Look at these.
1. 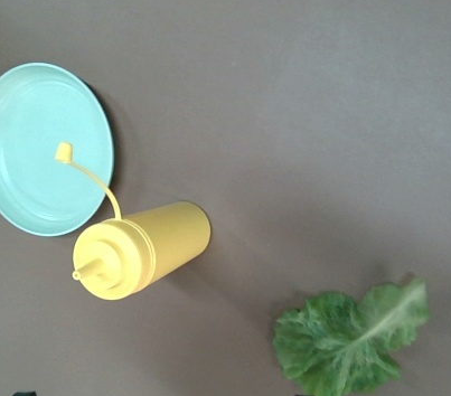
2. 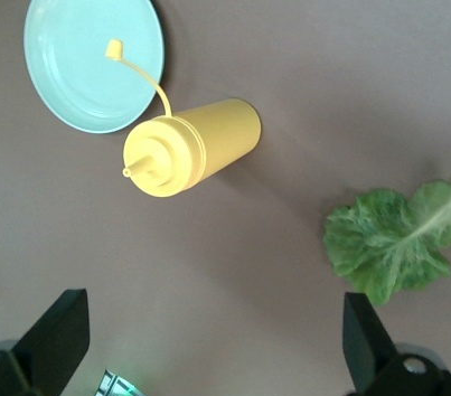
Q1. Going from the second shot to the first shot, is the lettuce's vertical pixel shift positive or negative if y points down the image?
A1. positive

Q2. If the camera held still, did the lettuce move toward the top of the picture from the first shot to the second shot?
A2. yes

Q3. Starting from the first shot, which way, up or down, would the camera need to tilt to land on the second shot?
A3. down

